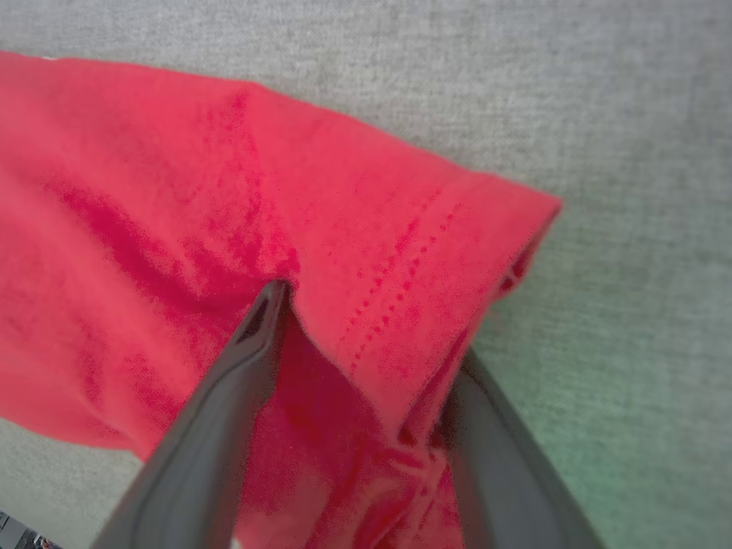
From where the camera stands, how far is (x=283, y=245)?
0.319 ft

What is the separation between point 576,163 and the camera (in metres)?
0.085

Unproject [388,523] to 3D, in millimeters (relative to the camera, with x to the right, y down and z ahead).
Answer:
(6, 66, 99)

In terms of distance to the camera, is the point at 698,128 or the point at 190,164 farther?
the point at 190,164

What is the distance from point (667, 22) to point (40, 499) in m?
0.264

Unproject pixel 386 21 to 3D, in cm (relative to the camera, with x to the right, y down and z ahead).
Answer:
(0.5, -6.3, 9.2)

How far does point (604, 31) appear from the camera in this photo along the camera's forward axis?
0.083 metres

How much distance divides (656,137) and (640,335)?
4.3 cm

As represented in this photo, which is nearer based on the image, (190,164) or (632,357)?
(632,357)

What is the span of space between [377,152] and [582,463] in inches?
3.45

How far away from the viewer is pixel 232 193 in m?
0.102

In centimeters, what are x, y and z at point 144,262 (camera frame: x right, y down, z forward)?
(-6.8, -0.4, 11.0)

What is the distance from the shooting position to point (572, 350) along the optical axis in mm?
88

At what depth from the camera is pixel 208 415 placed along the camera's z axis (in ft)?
0.219

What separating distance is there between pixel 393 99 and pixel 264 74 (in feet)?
0.122

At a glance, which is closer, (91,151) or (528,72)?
(528,72)

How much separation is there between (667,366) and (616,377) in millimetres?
11

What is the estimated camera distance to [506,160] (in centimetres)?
8.8

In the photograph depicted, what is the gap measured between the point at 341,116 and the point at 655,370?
9.4 centimetres

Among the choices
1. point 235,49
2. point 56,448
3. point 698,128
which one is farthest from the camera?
point 56,448

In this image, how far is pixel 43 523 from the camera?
149 mm

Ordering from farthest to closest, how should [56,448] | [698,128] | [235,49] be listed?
[56,448], [235,49], [698,128]

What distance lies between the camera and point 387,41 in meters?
0.092
